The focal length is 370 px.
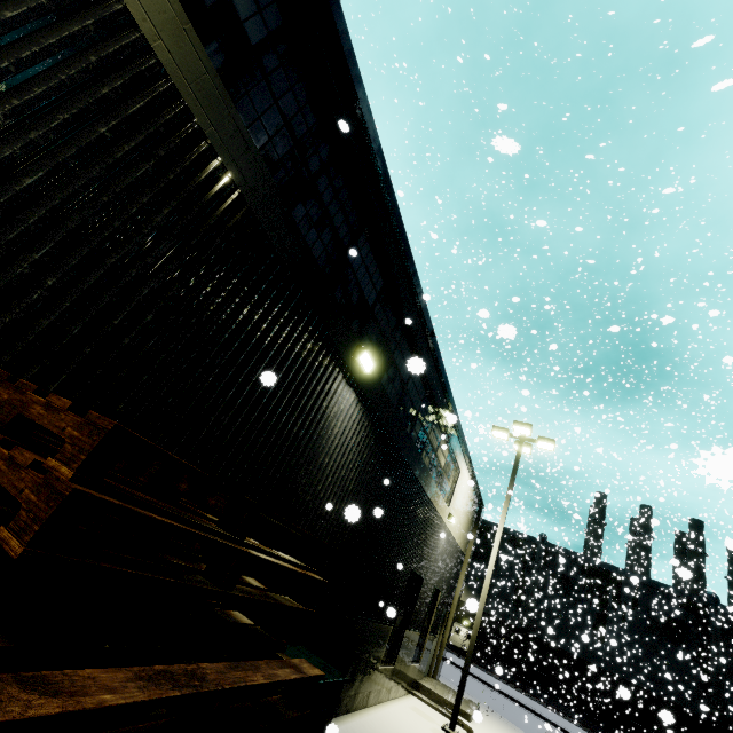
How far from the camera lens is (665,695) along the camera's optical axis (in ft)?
124

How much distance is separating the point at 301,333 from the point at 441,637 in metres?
16.9

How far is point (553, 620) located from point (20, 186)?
57.9 m

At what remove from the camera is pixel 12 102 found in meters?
2.31

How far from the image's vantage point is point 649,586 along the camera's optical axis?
42.9m

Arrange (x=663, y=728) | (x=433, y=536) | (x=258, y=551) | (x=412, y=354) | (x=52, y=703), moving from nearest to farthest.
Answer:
(x=52, y=703) → (x=258, y=551) → (x=412, y=354) → (x=433, y=536) → (x=663, y=728)

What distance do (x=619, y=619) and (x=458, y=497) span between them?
4455 centimetres

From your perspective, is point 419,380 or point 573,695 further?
point 573,695

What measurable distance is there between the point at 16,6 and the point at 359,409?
571cm

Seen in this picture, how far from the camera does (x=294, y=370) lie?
501cm

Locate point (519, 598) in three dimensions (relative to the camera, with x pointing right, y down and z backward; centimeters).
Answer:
(1911, 2899, -4581)

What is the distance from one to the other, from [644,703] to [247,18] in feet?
195

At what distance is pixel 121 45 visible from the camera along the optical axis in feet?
9.06

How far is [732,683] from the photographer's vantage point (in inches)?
1436

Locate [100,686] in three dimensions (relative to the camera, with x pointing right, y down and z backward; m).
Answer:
(-0.79, 0.95, -1.09)

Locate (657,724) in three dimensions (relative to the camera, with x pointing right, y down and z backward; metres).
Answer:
(29.25, 35.92, -36.78)

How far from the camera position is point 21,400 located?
1.53 m

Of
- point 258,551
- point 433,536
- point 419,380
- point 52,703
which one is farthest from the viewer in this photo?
point 433,536

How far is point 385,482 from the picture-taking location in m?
5.38

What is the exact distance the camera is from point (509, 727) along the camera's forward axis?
48.2 feet

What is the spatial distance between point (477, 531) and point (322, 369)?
16.4 m

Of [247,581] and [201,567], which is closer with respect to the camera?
[201,567]

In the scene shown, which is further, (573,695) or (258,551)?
(573,695)
